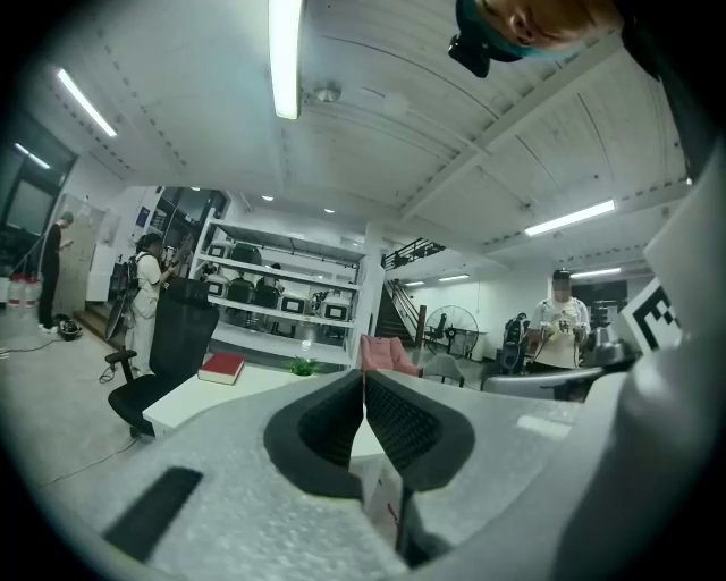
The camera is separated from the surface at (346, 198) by eight feet.
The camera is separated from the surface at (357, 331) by six feet.
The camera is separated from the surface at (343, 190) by eight feet.
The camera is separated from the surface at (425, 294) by twenty-two feet.
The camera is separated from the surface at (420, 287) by twenty-three feet.
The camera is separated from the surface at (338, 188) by eight feet.
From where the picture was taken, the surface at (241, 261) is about six feet away.
